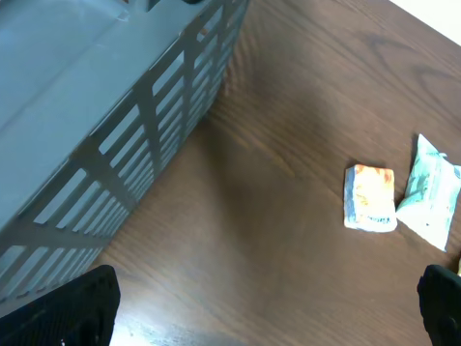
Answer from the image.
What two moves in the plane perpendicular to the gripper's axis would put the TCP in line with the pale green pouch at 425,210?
right by 18.6 centimetres, down by 12.7 centimetres
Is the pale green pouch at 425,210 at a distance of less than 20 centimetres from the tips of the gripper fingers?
no
